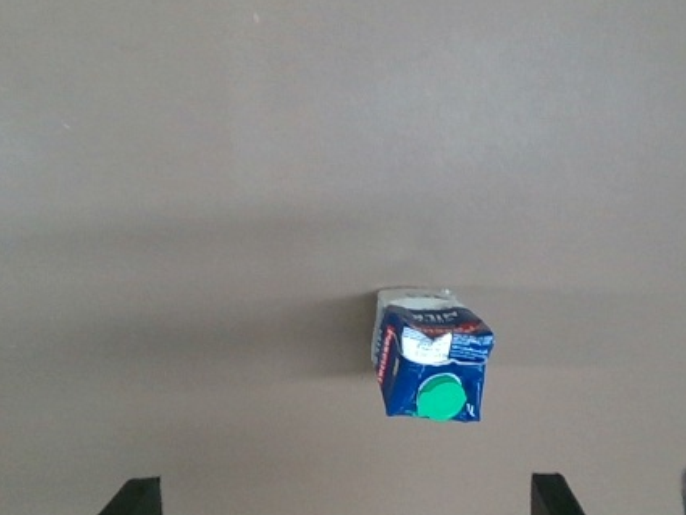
Q: What's the straight distance from the point at (609, 389) over to the point at (414, 99)?
a) 35.1 cm
b) 145.2 cm
c) 71.4 cm
A: a
Q: Could you estimate how far the point at (609, 389) is from the camera?
a) 43.4 cm
b) 61.7 cm
A: b
Q: What's the depth to the point at (29, 310)?
a) 91.0 cm
b) 132.7 cm
c) 193.4 cm
d) 62.5 cm
A: d
Q: How far away does the point at (551, 260) sit from the point where this was shot?
a) 34.1 cm
b) 59.8 cm
A: b
Q: How far away does the point at (414, 99) sit from the point where this was shot?
a) 57.9 cm
b) 33.4 cm
A: a
